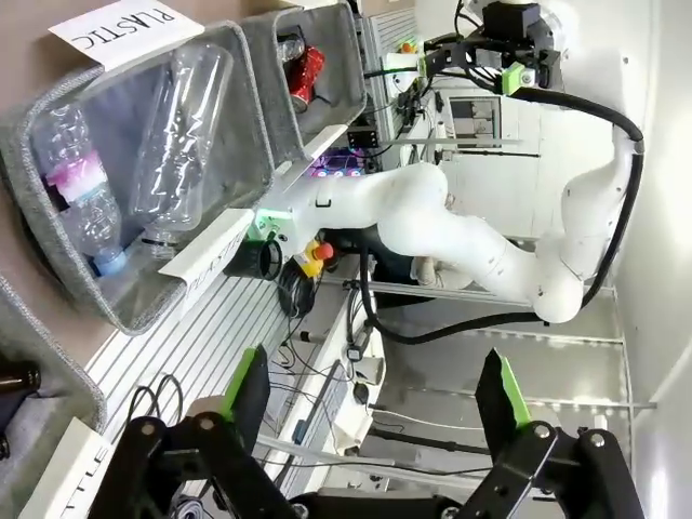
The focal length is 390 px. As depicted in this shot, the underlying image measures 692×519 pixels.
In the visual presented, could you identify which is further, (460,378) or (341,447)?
(460,378)

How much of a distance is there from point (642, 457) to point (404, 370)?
1.731m

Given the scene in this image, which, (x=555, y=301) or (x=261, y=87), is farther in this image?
(x=555, y=301)

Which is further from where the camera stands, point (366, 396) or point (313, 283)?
point (366, 396)

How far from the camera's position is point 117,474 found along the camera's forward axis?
0.239 ft

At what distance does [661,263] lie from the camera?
2.108 metres

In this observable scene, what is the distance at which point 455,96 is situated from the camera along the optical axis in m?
2.162

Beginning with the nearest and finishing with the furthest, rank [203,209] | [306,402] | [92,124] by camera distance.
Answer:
[92,124] < [203,209] < [306,402]

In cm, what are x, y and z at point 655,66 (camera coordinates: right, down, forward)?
(237.2, -152.2, 202.7)

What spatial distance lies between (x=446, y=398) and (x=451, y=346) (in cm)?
42.5

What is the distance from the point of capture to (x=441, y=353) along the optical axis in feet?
8.666

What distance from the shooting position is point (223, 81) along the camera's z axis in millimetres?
415

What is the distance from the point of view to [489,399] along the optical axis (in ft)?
0.394

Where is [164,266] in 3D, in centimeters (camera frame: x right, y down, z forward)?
(-19.0, 0.1, 38.3)

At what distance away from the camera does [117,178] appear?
1.181ft

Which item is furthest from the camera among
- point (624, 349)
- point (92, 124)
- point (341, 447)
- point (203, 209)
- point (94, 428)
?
point (624, 349)

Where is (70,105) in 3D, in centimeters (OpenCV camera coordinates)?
(-25.1, -14.6, 27.4)

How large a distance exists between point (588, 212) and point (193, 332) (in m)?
0.716

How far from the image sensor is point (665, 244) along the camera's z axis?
81.37 inches

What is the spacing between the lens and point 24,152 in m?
0.188

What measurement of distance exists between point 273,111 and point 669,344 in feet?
8.407

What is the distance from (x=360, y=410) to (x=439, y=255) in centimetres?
71.3

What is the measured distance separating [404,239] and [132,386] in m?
0.532
